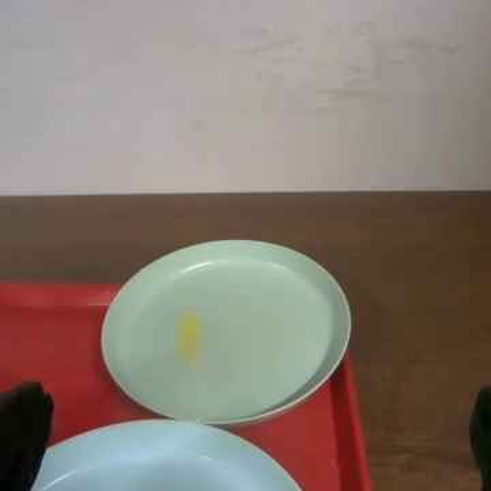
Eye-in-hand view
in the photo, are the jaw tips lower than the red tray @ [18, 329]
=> Yes.
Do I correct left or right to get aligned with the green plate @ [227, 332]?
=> I'd say left.
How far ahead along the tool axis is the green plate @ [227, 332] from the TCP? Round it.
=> The green plate @ [227, 332]: 22 cm.
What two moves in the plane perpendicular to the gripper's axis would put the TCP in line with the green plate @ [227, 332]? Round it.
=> It's 3 cm left and 14 cm down in the gripper's frame.
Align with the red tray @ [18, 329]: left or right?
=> That's left.
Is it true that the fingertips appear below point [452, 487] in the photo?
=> No.
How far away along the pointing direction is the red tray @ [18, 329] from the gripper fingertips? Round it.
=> I'd say 24 cm.
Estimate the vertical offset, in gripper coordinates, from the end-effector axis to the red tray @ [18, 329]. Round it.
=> The up/down move of the end effector in its own frame that lines it up with the red tray @ [18, 329] is 15 cm down.
